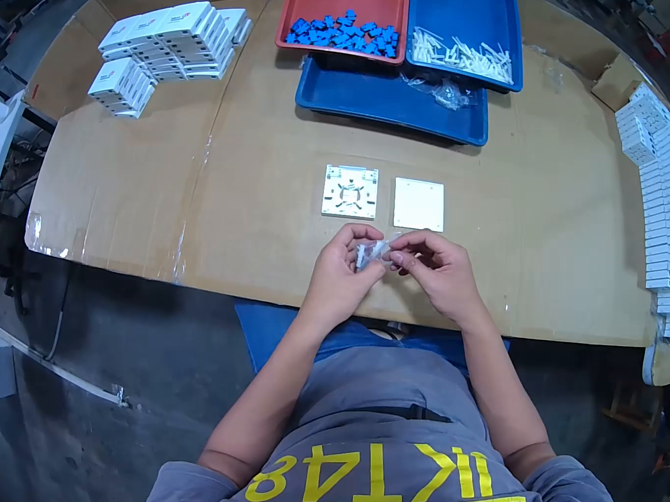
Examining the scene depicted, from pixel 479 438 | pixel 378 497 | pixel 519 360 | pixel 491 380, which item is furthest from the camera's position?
pixel 519 360

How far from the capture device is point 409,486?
20.7cm

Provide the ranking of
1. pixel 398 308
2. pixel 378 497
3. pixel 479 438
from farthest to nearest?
1. pixel 398 308
2. pixel 479 438
3. pixel 378 497

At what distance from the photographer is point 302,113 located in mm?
526

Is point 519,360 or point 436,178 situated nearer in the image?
point 436,178

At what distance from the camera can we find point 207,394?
111.5 centimetres

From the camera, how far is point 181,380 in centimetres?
113.4

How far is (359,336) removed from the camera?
1.662 feet

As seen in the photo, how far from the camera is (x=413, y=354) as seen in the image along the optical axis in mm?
415

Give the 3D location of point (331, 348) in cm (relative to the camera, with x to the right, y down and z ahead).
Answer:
(-0.6, 15.7, 47.7)

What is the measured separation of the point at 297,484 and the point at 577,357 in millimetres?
1462

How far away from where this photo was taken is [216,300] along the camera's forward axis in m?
1.161

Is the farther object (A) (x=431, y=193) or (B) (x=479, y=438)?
(A) (x=431, y=193)

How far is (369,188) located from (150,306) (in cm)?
118.0

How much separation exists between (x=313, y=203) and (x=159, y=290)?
1037 mm

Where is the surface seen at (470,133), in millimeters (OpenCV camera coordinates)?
(254, -226, 502)

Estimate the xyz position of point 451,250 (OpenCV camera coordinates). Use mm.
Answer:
(138, -2, 341)

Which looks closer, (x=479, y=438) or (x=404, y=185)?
(x=479, y=438)

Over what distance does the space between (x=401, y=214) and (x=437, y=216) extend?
0.205 feet

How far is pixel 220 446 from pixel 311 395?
15.3cm

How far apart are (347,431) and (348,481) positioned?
7.7 cm

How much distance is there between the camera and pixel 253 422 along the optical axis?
33.5 centimetres

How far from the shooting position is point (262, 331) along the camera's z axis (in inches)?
20.11
